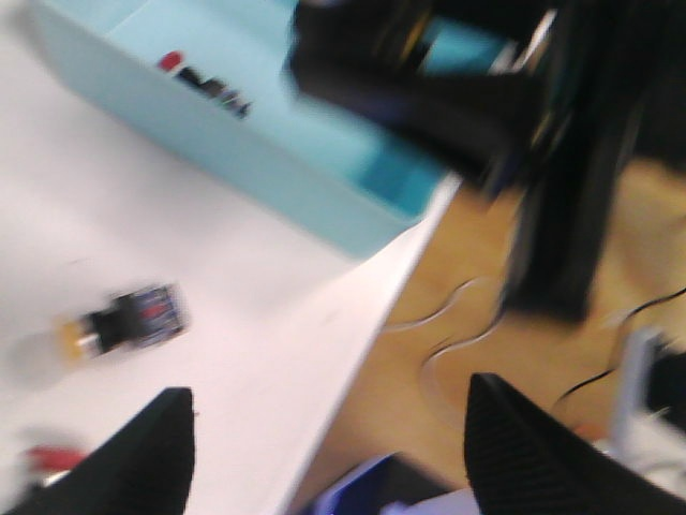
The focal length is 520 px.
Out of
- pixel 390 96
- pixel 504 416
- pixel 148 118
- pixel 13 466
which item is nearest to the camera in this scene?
pixel 504 416

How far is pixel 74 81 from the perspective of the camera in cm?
40.4

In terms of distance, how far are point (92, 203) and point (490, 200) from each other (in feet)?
1.04

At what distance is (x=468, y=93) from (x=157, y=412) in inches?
4.61

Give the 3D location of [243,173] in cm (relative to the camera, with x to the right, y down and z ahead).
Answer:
(-7.7, -4.7, 40.5)

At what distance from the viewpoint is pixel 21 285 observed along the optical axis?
349mm

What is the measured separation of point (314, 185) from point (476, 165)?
21.8 cm

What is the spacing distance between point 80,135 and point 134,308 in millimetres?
151

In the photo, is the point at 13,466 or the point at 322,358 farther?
the point at 322,358

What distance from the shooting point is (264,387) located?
0.38m

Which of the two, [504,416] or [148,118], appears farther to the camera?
[148,118]

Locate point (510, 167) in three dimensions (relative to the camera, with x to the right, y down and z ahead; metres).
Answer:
(0.050, -0.020, 0.158)

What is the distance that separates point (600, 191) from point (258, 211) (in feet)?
1.03

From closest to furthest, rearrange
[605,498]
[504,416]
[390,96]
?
[605,498]
[504,416]
[390,96]

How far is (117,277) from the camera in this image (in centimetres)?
37.0

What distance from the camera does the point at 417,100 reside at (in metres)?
0.16

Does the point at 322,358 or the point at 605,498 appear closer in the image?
the point at 605,498

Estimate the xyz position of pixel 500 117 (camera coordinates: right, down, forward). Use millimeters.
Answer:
(45, -33, 151)

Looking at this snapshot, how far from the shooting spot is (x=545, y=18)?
159mm

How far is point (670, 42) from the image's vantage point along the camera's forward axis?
123 mm

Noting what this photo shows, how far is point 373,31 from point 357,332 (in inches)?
11.33

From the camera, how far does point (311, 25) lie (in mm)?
169

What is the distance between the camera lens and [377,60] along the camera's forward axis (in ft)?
0.53
